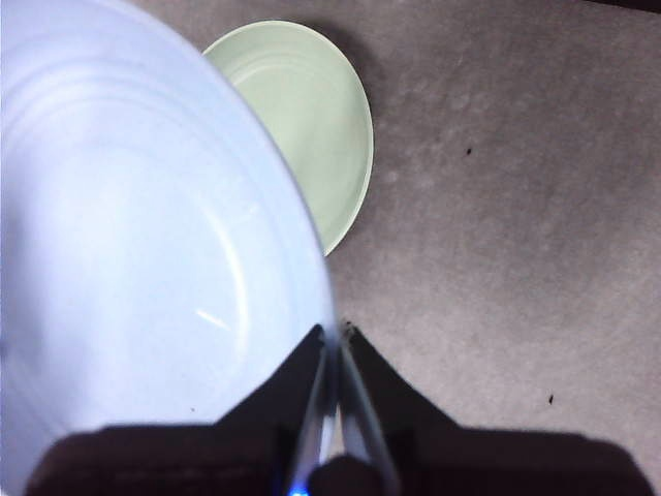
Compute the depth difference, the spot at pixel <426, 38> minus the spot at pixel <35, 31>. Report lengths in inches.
approx. 6.3 inches

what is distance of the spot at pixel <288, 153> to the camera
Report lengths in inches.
approx. 14.7 inches

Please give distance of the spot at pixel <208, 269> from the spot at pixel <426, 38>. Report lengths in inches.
approx. 9.4 inches

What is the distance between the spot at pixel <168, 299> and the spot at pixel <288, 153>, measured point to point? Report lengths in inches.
approx. 8.6 inches

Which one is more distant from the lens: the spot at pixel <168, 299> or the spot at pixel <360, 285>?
the spot at pixel <360, 285>

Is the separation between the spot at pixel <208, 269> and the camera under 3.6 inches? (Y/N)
N

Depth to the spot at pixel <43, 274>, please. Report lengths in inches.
approx. 7.5 inches

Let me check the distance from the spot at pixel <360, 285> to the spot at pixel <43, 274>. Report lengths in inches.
approx. 8.2 inches

